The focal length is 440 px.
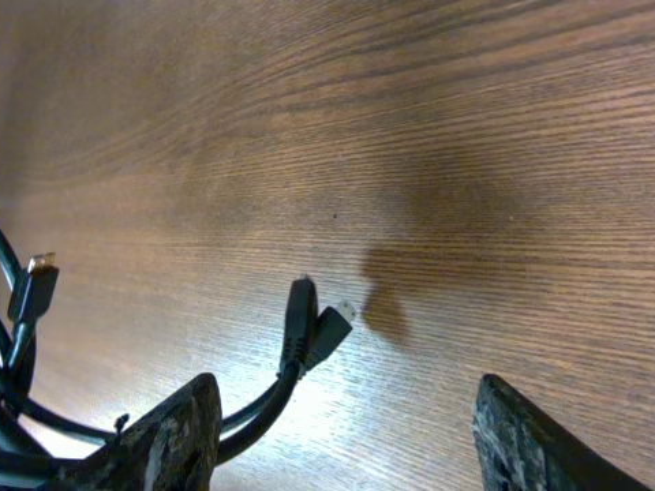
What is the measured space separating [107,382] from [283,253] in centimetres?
27.8

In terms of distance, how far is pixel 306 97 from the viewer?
0.753 ft

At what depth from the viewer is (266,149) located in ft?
0.83

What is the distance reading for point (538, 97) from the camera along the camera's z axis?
0.498ft

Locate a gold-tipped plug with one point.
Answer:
[38,284]

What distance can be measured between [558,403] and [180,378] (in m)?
0.26

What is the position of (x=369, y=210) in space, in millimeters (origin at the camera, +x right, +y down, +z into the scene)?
(20, -16, 205)

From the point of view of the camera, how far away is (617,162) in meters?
0.14

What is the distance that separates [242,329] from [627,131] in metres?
0.22

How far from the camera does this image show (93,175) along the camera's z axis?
0.42 meters

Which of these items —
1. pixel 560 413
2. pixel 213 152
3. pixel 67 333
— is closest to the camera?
pixel 560 413

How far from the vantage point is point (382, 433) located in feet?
0.67

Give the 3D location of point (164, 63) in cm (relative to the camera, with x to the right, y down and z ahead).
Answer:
(-11.8, -13.3, 32.6)

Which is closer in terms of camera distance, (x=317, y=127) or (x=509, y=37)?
(x=509, y=37)

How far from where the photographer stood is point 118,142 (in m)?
0.38

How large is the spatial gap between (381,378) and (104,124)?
0.34m

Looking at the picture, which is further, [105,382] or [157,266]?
[105,382]

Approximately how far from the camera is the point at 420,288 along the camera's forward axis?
7.37 inches
